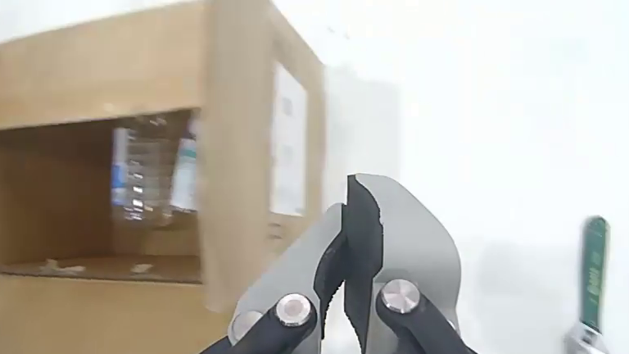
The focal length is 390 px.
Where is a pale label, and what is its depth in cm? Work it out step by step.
Position in the image: (287, 147)
Edges: (287, 214), (290, 74)
Span in pixels = sqrt((290 - 287)^2 + (214 - 74)^2) = 140 px
Actual span: about 12.7 cm
Depth = focal length * actual span / span in pixels = 390 * 12.7 / 140 = 35.4 cm
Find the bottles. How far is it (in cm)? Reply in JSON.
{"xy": [147, 166], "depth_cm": 45.8}
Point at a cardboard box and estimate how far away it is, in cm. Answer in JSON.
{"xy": [88, 69], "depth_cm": 32.4}
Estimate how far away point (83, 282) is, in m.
0.34
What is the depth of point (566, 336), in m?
0.39
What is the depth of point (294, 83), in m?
0.36
